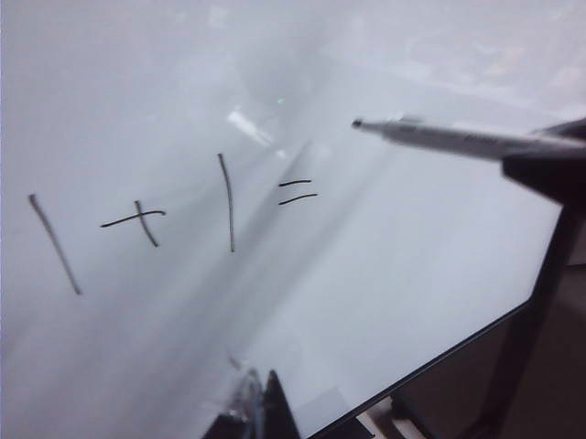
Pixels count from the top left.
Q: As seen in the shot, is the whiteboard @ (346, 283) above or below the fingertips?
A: Above.
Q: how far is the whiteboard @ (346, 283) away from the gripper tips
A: 0.271 m.
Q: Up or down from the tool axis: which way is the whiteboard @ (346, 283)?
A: Down.
